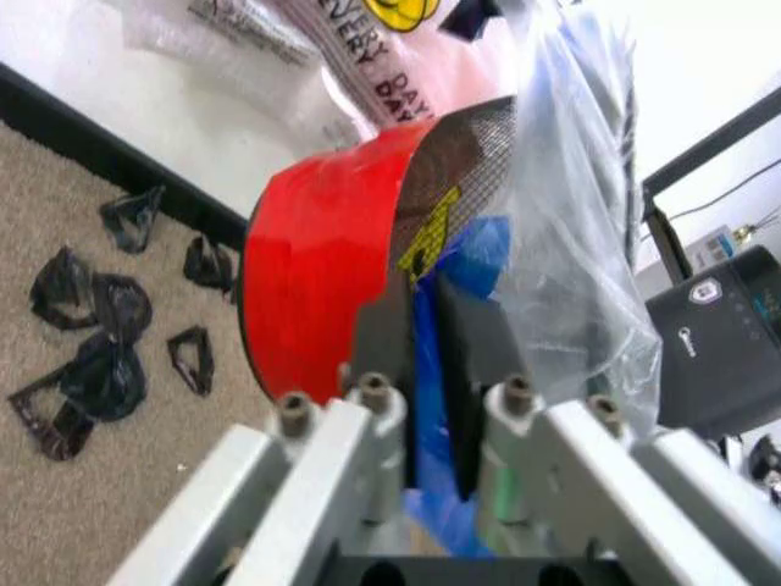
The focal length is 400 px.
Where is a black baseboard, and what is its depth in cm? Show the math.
Position in the image: (31, 110)
Opposite edges: (106, 179), (128, 144)
Span in pixels = √((128 - 106)² + (179 - 144)²) = 41 px
Real span ≈ 4.4 cm
Depth = focal length · real span / span in pixels = 400 · 4.4 / 41 = 42.9 cm
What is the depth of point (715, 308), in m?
0.633
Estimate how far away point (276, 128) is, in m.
0.443
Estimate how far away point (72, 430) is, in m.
0.354
